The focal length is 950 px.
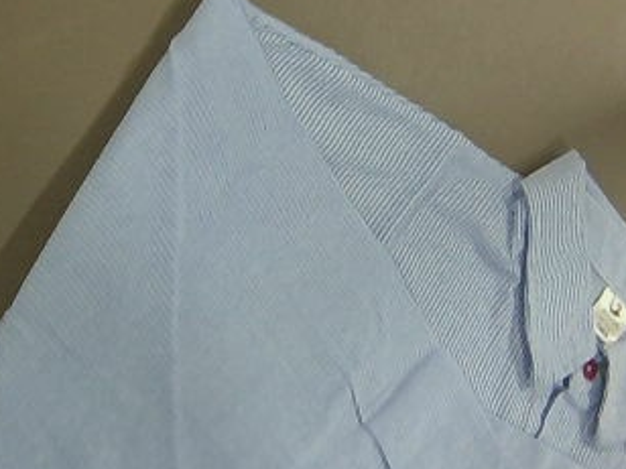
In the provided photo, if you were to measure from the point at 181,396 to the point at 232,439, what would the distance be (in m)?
0.030

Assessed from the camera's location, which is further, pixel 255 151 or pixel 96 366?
pixel 255 151

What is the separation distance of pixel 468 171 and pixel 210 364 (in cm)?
17.5

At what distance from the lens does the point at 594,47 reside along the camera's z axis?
54.6 centimetres

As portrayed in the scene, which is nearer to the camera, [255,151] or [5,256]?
[5,256]

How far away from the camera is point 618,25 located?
1.829 ft

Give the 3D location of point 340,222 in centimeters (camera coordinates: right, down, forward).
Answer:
(1.2, -0.6, 44.6)

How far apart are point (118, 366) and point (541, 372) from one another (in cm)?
23.3

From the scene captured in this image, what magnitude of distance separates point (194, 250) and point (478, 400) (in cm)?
17.2

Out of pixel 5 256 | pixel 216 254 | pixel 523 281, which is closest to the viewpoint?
pixel 5 256

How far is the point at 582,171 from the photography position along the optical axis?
1.702ft

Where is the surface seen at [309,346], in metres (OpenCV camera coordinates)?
(-0.002, 0.050, 0.430)

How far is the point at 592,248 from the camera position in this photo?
52.9 centimetres

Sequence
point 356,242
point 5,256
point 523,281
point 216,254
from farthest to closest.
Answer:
point 523,281 → point 356,242 → point 216,254 → point 5,256

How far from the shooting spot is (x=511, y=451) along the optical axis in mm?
495

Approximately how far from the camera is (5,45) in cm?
35.9

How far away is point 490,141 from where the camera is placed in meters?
0.502

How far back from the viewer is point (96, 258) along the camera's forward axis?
14.88 inches

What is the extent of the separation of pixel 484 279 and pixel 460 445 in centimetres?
8.3

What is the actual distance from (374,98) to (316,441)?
0.536ft

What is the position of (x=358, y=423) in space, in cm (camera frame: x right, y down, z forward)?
(2.0, 8.6, 44.3)

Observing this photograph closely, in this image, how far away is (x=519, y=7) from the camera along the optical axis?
51.6 centimetres
